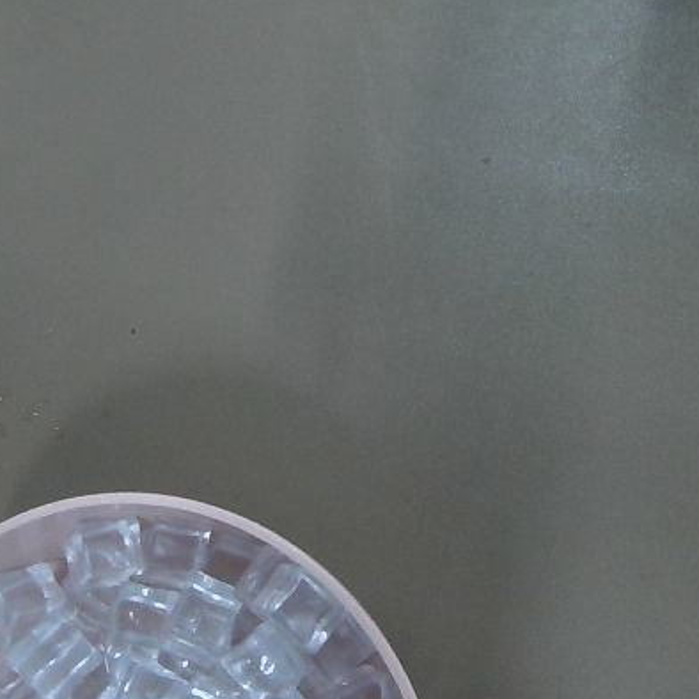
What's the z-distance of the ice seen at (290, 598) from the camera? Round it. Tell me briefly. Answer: From the viewpoint of this photo, the ice seen at (290, 598) is 26 centimetres away.
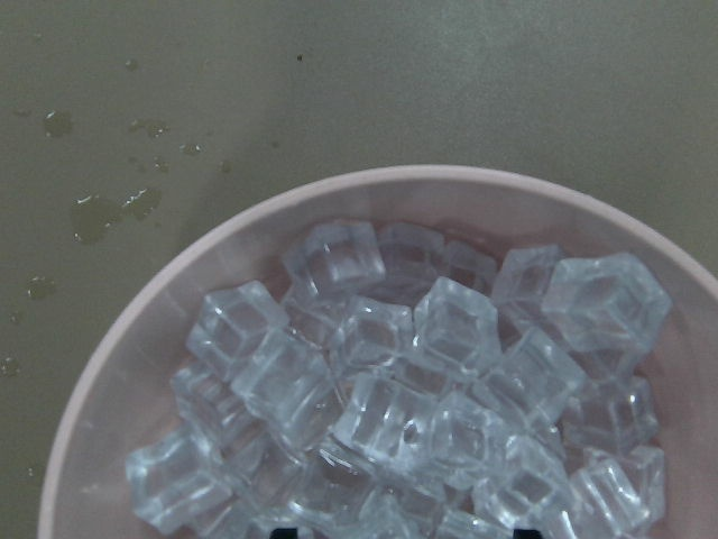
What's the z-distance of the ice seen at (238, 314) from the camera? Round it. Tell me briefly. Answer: From the viewpoint of this photo, the ice seen at (238, 314) is 16 centimetres away.
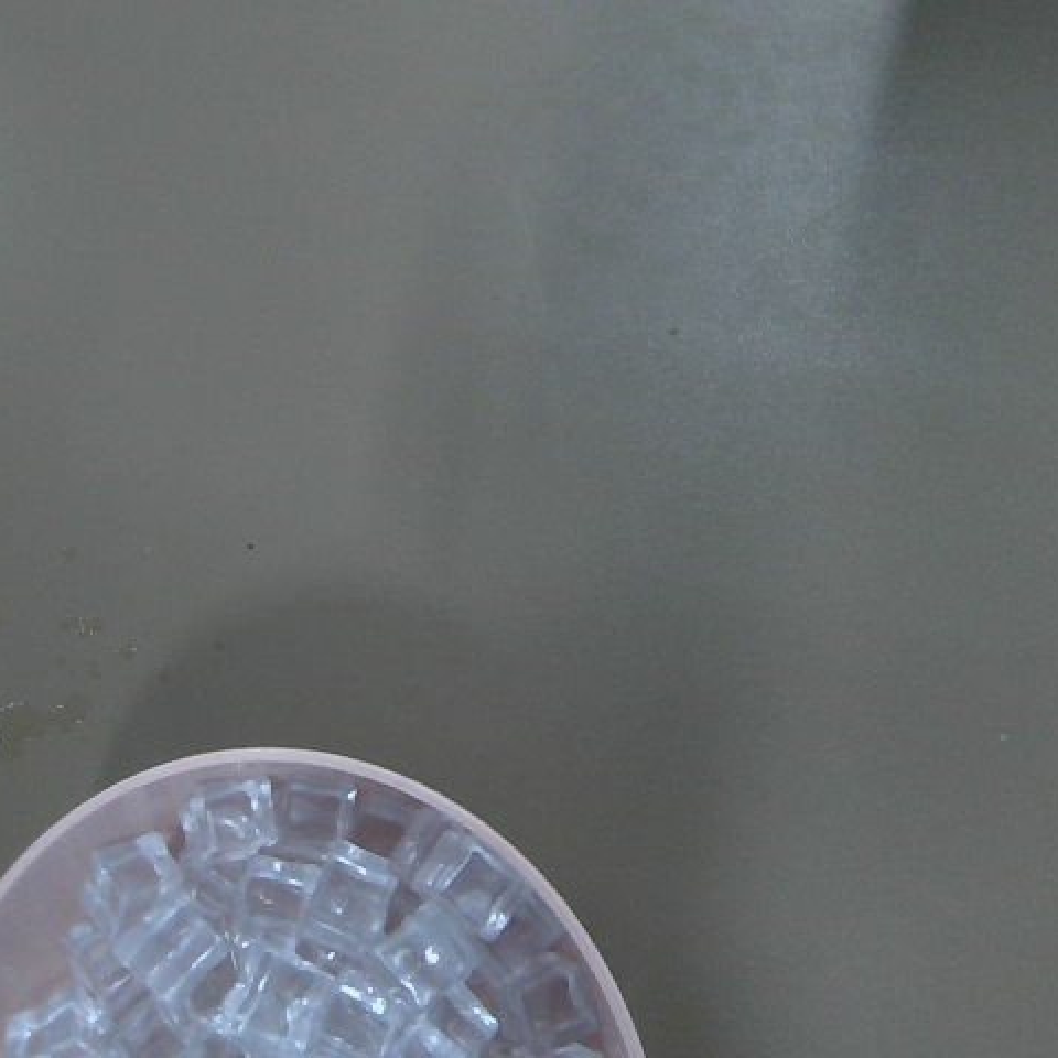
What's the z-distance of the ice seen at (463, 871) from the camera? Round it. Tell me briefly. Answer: From the viewpoint of this photo, the ice seen at (463, 871) is 27 centimetres away.
